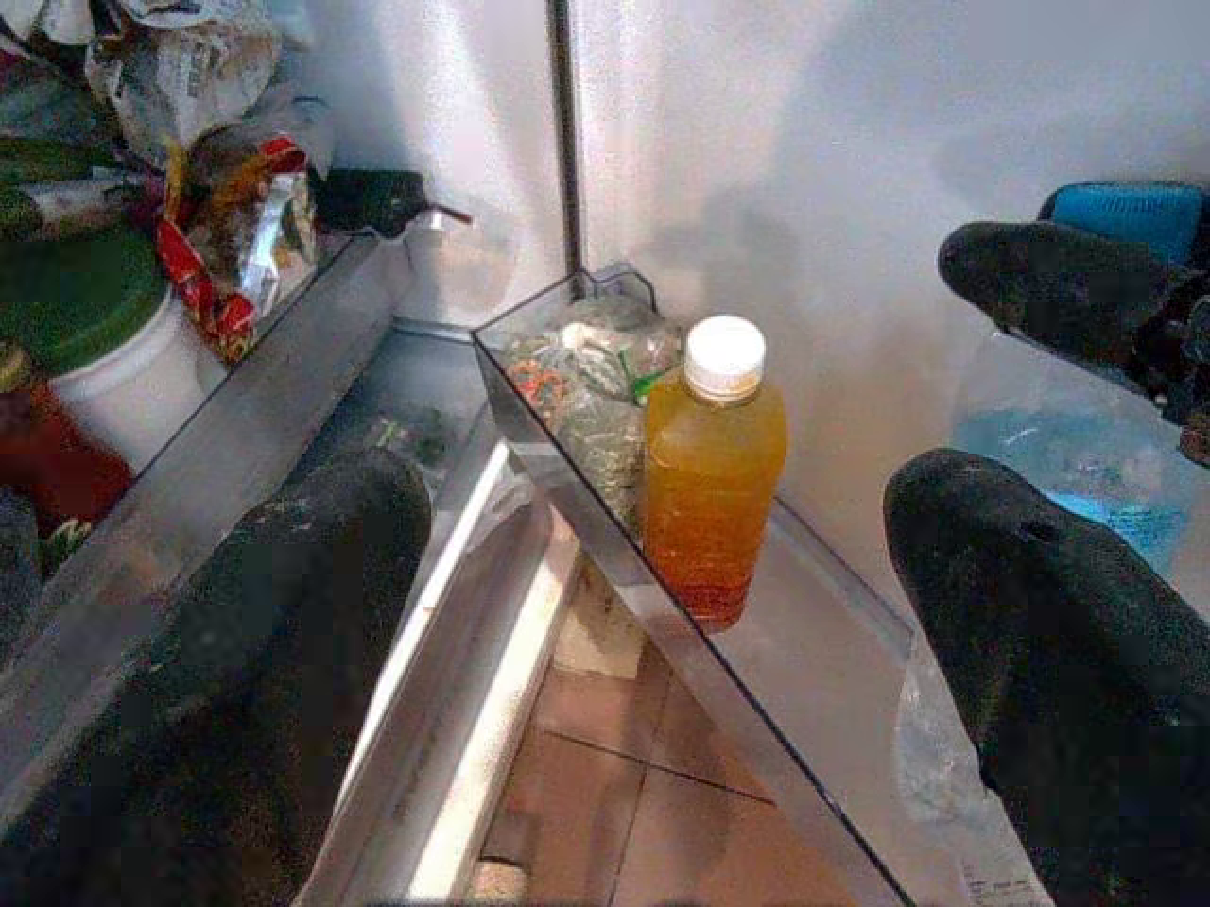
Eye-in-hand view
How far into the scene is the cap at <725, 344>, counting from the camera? Looks like 287 millimeters.
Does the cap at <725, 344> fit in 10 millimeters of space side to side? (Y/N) N
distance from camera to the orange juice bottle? Estimated at 306 millimeters.
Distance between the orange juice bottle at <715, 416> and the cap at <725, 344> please roughly 32 millimeters
